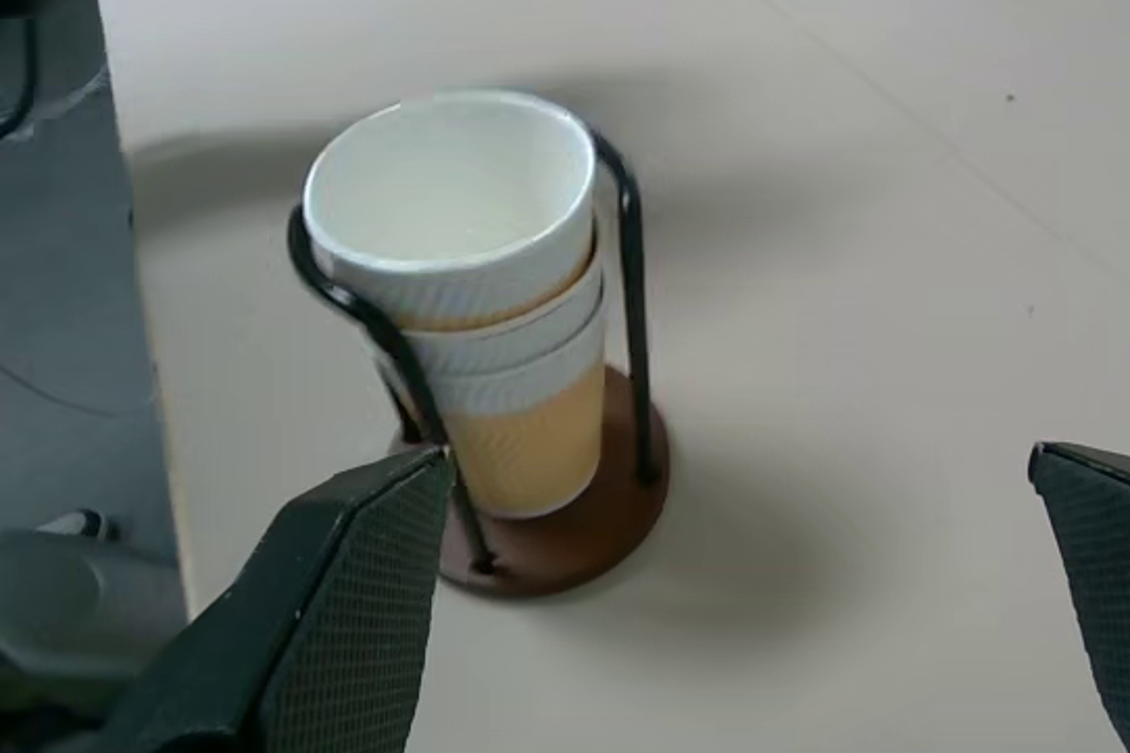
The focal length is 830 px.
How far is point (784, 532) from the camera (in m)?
0.287
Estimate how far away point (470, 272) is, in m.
0.183
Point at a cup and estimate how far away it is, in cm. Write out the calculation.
Position in the image: (447, 207)
Endpoints: (305, 210), (591, 210)
Size in pixels = 591 - 305 = 286 px
True size: about 6.7 cm
Depth = focal length * true size / size in pixels = 830 * 6.7 / 286 = 19.4 cm
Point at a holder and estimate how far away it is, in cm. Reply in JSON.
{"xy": [549, 553], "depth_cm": 27.6}
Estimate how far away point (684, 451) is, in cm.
30.8
